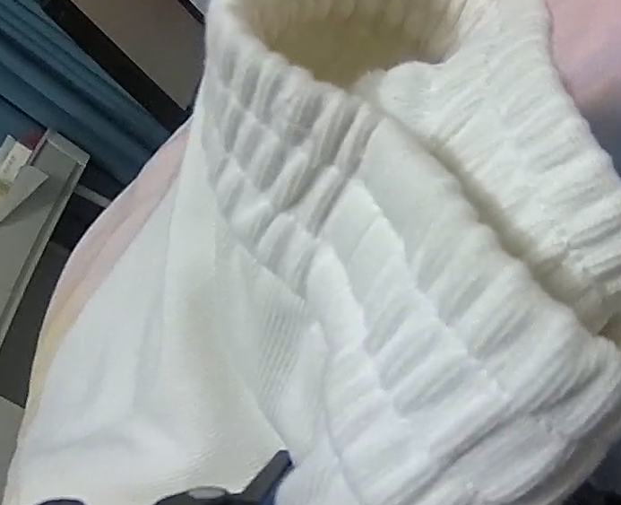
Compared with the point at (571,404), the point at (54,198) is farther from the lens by 1826 millimetres.
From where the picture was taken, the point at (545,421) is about 81 millimetres away.
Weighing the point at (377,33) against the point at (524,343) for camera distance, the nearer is the point at (524,343).
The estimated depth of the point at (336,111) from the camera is 101 millimetres.
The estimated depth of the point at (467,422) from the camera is 85 millimetres.
